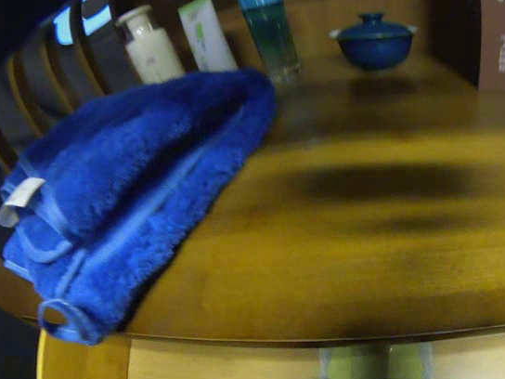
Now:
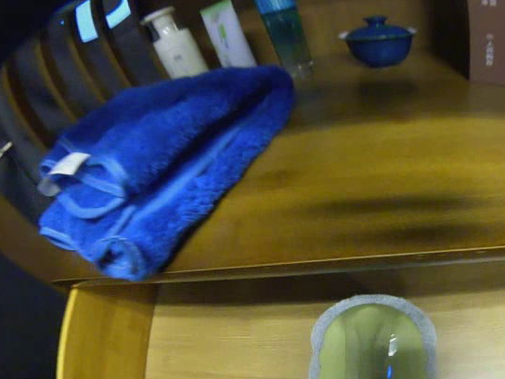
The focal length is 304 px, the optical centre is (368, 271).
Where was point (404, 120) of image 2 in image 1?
[403, 137]
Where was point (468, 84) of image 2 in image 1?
[476, 93]
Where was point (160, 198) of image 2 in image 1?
[110, 243]
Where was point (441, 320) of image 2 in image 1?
[442, 365]
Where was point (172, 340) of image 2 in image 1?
[151, 375]
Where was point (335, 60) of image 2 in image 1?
[325, 62]
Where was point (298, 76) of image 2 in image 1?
[282, 81]
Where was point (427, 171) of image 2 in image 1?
[434, 209]
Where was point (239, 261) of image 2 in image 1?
[202, 327]
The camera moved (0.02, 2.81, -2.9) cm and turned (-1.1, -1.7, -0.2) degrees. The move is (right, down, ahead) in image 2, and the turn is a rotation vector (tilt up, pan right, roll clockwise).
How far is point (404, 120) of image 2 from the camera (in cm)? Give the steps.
In image 1: (403, 137)
Lens distortion: too large to triangulate
Depth ≈ 17.7 cm
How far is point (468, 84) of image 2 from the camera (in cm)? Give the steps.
In image 1: (476, 93)
Lens distortion: too large to triangulate
Depth ≈ 20.0 cm
